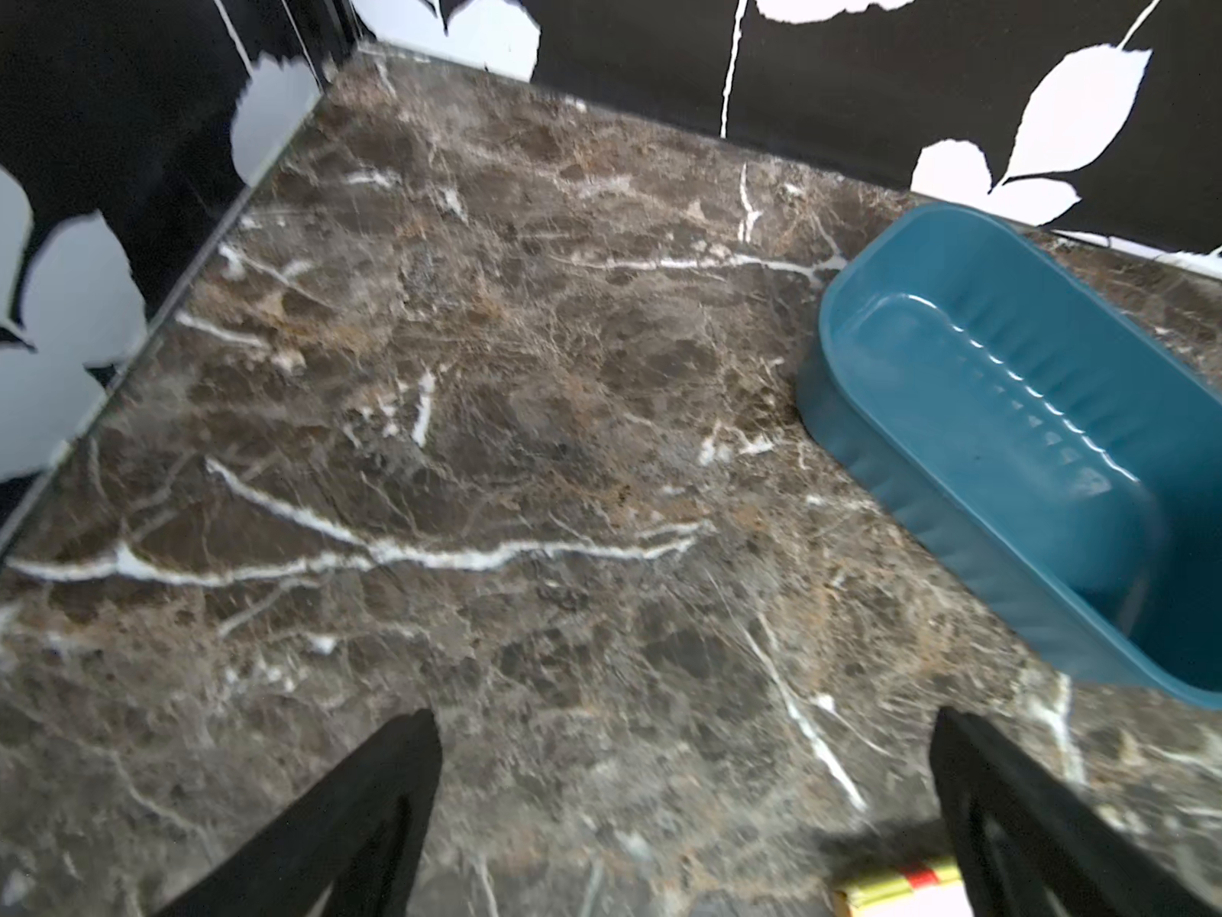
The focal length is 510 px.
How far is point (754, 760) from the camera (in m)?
0.225
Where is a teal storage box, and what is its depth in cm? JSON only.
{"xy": [1074, 472], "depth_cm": 31.8}
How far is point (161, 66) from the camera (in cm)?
27.8
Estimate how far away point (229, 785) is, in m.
0.191
